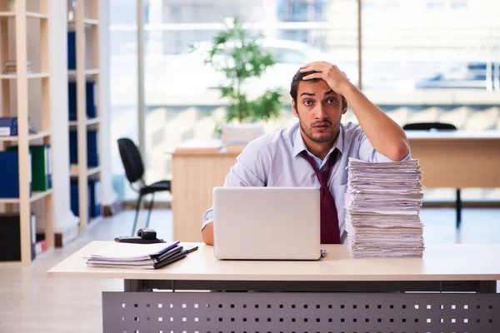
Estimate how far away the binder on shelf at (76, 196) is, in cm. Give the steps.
Endpoints: (76, 179), (77, 216)
Actual size ≈ 33.7 cm
Apparent size = √((77 − 76)² + (216 − 179)²) = 37 px
Focal length ≈ 750 px
Depth = focal length × actual size ÷ apparent size = 750 × 33.7 ÷ 37 = 683.1 cm
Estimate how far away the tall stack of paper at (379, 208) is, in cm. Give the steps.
Endpoints: (384, 162), (384, 257)
Actual size ≈ 32.3 cm
Apparent size = 257 − 162 = 95 px
Depth = focal length × actual size ÷ apparent size = 750 × 32.3 ÷ 95 = 255.0 cm
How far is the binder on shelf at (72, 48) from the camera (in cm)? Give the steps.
Endpoints: (71, 31), (72, 69)
Actual size ≈ 33.6 cm
Apparent size = √((72 − 71)² + (69 − 31)²) = 38 px
Depth = focal length × actual size ÷ apparent size = 750 × 33.6 ÷ 38 = 663.2 cm
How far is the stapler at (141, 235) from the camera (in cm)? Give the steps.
Endpoints: (114, 239), (163, 239)
Actual size ≈ 17.8 cm
Apparent size = 163 − 114 = 49 px
Depth = focal length × actual size ÷ apparent size = 750 × 17.8 ÷ 49 = 272.4 cm
